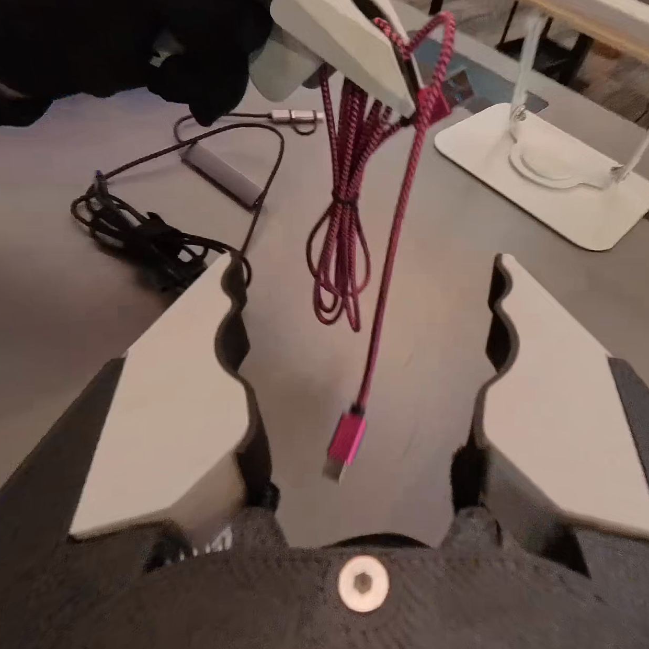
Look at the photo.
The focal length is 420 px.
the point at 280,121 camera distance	18 inches
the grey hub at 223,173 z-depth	16 inches
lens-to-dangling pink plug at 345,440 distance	11 inches
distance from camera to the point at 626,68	82 inches
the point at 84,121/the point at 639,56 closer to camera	The point at 639,56
